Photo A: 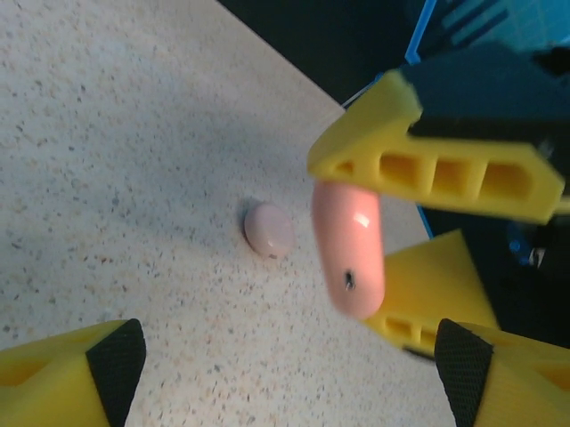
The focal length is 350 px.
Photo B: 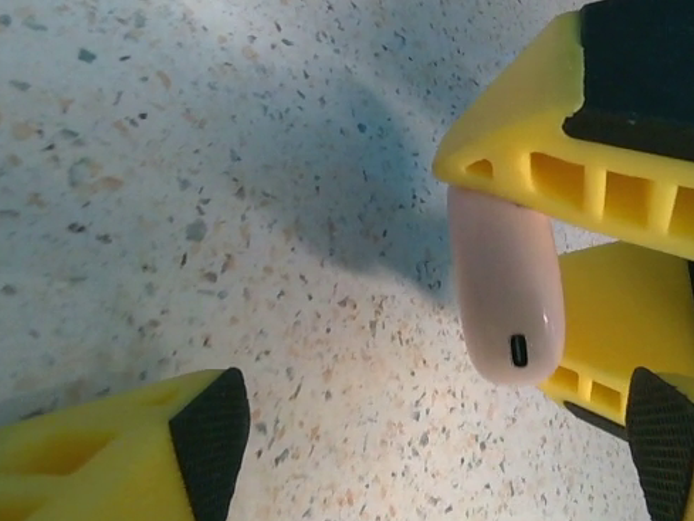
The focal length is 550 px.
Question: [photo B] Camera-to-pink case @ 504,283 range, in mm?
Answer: 101 mm

